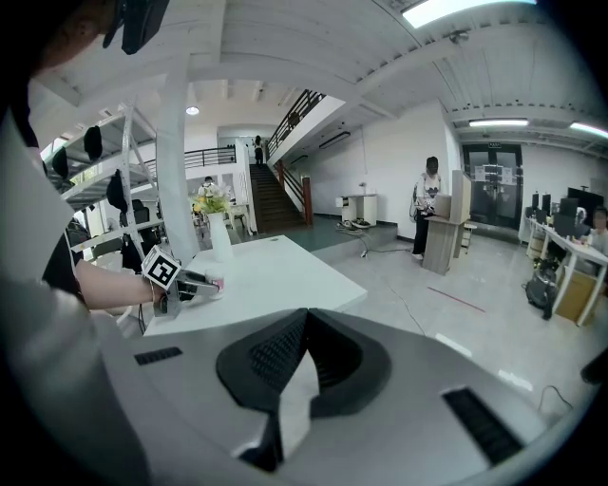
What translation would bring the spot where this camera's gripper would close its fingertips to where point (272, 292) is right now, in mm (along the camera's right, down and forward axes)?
(-99, 99, 294)

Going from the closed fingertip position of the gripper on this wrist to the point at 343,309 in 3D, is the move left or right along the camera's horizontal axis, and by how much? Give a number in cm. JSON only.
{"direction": "right", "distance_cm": 9.4}

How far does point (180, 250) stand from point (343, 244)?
2125mm

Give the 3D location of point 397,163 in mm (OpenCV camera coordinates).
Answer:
(1896, -1651, 2561)

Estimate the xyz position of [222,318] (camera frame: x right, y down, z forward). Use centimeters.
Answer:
(-21.1, 19.1, 29.9)

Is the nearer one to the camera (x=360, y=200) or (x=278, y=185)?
(x=360, y=200)

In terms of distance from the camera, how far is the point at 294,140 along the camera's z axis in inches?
141.59

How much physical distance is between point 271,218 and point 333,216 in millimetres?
2113

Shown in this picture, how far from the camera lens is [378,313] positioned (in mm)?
1172

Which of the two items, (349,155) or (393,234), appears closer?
(393,234)

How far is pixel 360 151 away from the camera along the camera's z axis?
3268 mm

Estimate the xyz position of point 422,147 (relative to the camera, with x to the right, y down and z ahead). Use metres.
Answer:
(2.155, -1.775, 2.008)

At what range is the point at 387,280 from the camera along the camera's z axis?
1644mm

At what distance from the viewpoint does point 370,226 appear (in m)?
3.136

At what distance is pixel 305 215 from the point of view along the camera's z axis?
3.864m

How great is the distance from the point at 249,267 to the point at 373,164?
3665 millimetres

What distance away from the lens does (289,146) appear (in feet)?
13.043

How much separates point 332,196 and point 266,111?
5.233m

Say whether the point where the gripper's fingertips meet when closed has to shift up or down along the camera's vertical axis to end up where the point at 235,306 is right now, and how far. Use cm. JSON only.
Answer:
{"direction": "down", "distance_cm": 12.3}

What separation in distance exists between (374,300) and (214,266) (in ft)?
4.731

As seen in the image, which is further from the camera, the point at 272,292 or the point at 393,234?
the point at 393,234

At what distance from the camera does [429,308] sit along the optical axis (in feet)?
3.515

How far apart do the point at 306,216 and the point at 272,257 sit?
10.580 feet

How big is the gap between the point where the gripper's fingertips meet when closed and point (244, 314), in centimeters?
28.9

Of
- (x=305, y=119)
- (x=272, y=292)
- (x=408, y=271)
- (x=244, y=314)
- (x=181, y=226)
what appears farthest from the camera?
(x=305, y=119)

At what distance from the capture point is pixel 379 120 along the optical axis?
2.533 meters

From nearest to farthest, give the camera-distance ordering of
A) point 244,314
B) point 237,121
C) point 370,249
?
point 244,314
point 370,249
point 237,121
